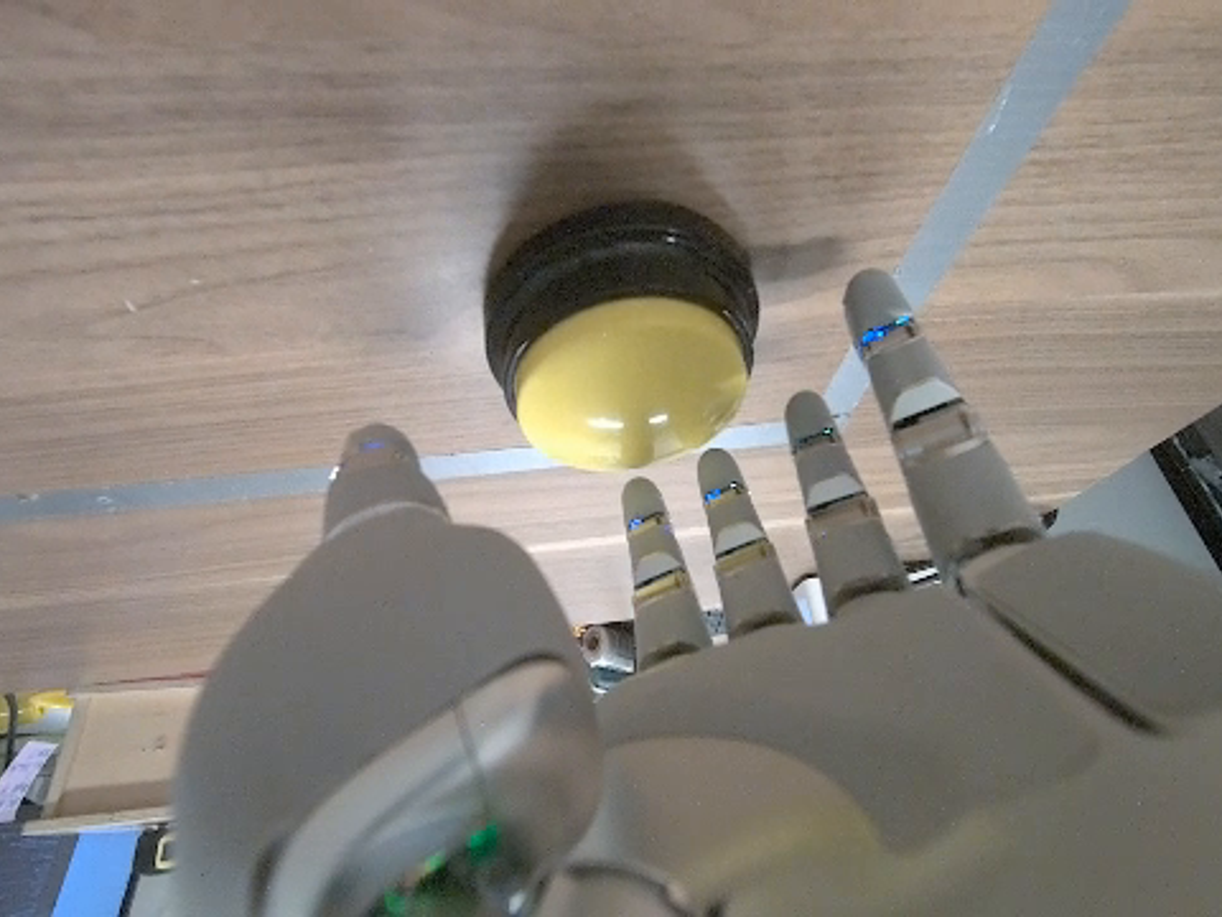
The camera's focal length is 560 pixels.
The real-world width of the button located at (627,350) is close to 0.078 m.
